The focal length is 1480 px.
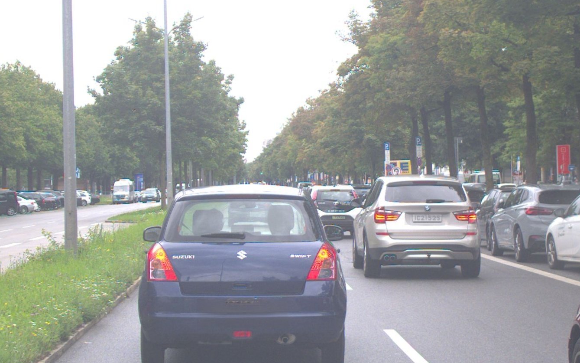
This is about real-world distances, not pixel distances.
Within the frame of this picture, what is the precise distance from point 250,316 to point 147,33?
6202 centimetres

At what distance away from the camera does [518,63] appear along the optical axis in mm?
44963

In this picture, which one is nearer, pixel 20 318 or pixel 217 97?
pixel 20 318

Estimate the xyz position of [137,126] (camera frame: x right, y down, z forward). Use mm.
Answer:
(-7251, -2577, 70372)

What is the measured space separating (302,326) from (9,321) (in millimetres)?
3043

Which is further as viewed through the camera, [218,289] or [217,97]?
[217,97]

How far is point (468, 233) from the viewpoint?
898 inches

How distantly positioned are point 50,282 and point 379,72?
5043cm

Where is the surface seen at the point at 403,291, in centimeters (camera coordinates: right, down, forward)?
(160, 154, 2099)

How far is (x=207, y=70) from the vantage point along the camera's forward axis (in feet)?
238

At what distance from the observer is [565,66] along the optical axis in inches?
1429

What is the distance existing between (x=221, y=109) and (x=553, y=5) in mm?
44105

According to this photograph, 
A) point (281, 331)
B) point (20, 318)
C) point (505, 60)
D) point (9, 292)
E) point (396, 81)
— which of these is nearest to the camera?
point (281, 331)

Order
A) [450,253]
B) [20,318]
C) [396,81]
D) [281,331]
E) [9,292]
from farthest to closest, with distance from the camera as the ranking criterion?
[396,81] → [450,253] → [9,292] → [20,318] → [281,331]

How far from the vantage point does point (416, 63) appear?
58578 millimetres

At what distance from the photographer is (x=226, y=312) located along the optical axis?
11020 millimetres

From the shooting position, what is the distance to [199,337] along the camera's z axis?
11.0m

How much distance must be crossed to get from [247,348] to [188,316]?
51cm

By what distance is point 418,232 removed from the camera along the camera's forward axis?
22.7 metres

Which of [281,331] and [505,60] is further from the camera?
[505,60]

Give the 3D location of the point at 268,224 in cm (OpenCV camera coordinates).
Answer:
(-16, 32, 1108)

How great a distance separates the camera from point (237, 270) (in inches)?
437

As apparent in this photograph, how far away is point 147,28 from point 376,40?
12.7 metres
